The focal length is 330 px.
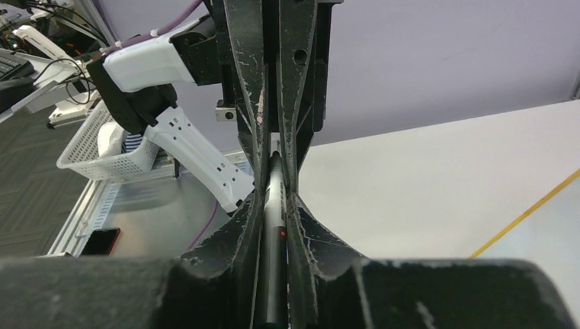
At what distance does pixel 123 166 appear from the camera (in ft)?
2.836

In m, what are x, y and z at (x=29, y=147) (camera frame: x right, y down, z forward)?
(-2.489, -0.160, 3.020)

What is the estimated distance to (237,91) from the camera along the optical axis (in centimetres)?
20.5

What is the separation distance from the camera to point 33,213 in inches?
90.33

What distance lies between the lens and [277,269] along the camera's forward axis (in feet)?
0.343

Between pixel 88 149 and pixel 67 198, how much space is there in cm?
173.6

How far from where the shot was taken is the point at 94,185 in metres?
0.928

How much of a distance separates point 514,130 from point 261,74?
0.763 meters

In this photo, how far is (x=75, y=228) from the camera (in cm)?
81.3

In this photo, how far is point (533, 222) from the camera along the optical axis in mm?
419

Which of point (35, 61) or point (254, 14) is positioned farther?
point (35, 61)

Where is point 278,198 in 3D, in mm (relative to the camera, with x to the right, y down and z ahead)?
(-5, 16, 150)

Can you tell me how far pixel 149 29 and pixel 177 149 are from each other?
321 millimetres

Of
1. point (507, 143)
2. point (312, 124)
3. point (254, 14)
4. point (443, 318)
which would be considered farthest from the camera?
point (507, 143)

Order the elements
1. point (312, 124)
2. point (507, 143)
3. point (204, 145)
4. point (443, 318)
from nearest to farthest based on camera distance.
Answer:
point (443, 318) < point (312, 124) < point (204, 145) < point (507, 143)

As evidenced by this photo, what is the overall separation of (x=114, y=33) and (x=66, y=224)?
0.507m

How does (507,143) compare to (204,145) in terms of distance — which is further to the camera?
(507,143)

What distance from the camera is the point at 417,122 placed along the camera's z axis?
869 mm

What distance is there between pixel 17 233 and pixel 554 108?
290.7 cm

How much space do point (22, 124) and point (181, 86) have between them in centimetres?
380.3

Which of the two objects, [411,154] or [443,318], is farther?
[411,154]

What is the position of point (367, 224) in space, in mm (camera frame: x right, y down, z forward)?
(151, 117, 649)

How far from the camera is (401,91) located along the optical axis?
2.633 ft
